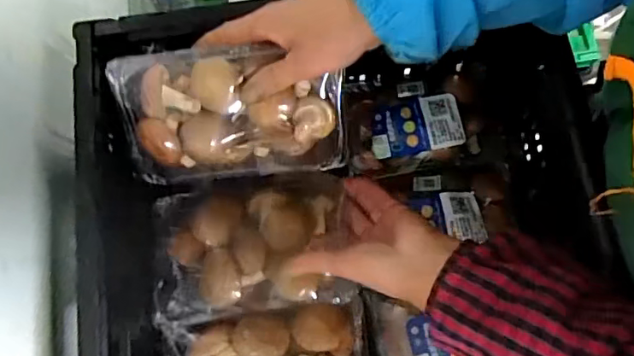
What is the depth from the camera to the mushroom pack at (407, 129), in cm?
59.5
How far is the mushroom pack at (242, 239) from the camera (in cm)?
49.1
